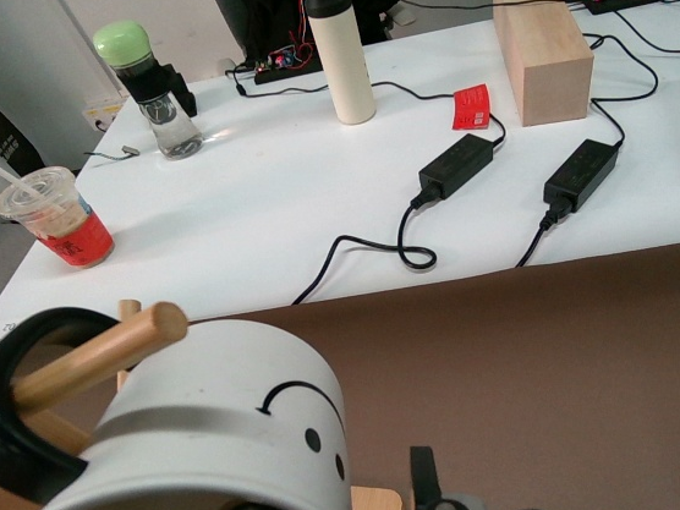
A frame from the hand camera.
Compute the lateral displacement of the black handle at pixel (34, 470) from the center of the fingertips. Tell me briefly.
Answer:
Maybe 7.3 cm to the left.
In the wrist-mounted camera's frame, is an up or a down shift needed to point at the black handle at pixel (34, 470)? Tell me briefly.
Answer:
Go up.
